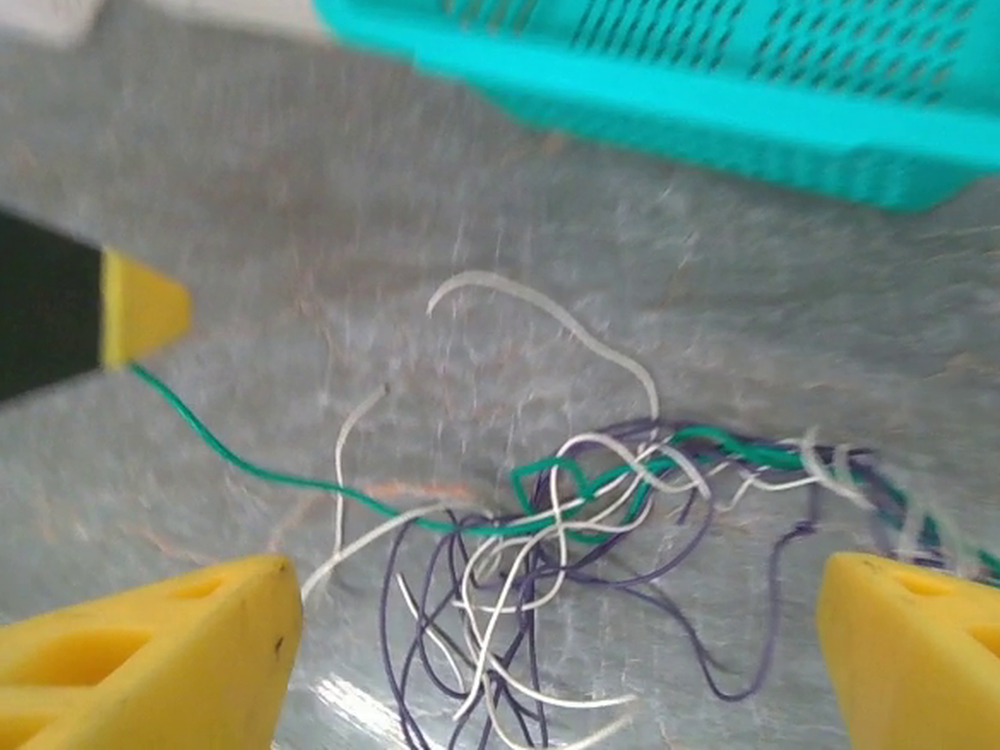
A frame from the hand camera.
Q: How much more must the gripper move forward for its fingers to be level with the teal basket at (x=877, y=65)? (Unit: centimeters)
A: 22.7 centimeters
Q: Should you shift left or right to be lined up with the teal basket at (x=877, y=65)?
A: Right
